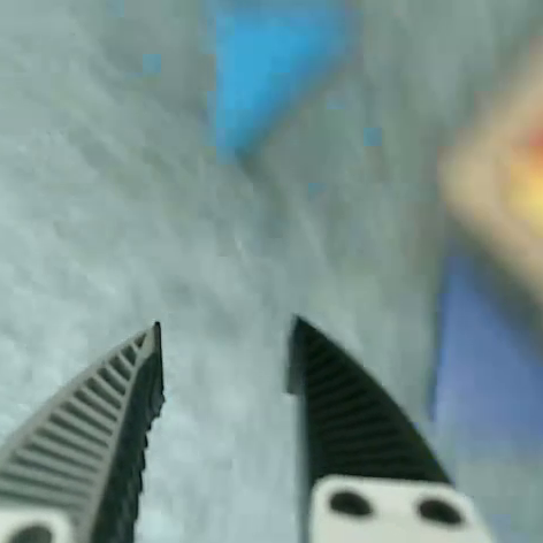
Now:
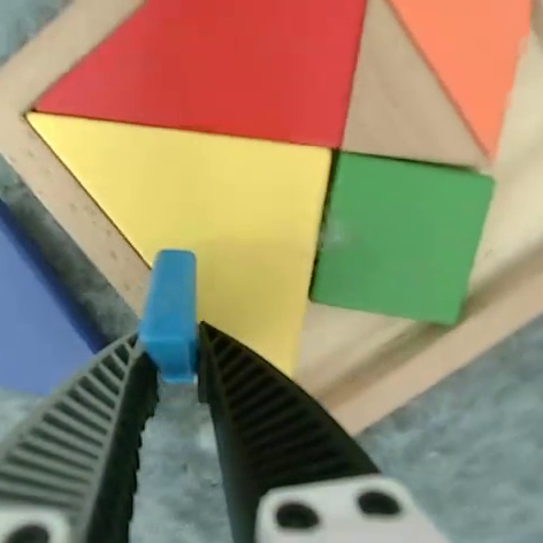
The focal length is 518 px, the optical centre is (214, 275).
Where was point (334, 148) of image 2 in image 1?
out of view
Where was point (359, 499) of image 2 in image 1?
on the gripper
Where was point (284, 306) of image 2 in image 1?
out of view
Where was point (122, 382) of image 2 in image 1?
on the gripper
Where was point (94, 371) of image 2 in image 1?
on the gripper
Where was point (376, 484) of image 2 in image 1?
on the gripper
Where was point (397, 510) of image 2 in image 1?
on the gripper
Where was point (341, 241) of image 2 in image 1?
out of view
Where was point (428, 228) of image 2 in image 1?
out of view
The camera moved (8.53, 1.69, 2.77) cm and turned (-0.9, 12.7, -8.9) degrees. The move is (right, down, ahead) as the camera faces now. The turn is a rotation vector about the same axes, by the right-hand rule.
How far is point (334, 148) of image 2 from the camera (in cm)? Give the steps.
Same point in image 1: out of view, so can't triangulate
Depth by eye ≈ 11.7 cm
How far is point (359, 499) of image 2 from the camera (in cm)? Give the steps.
Same point in image 1: it moves with the camera, so can't triangulate
Depth by eye ≈ 7.5 cm
